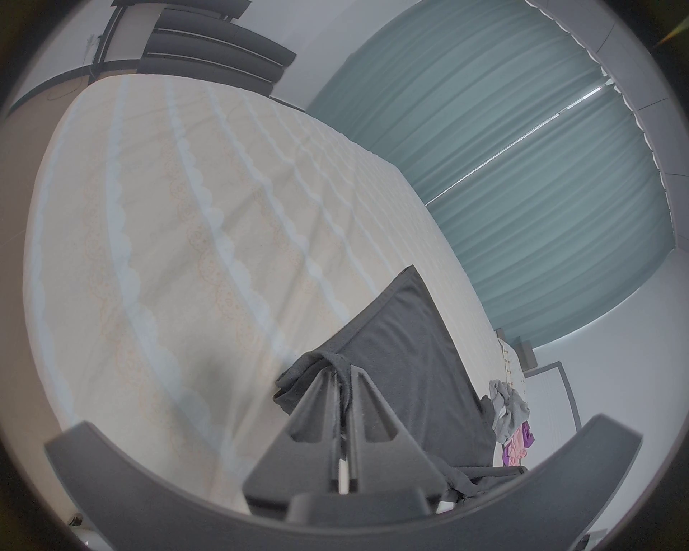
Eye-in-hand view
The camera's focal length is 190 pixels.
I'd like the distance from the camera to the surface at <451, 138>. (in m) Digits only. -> 1.105
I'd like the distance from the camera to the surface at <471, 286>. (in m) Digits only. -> 1.049
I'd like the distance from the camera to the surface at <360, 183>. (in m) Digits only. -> 0.420
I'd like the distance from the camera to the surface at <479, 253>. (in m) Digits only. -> 1.300
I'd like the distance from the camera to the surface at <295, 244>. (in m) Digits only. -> 0.188
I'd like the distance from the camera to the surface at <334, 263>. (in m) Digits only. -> 0.217
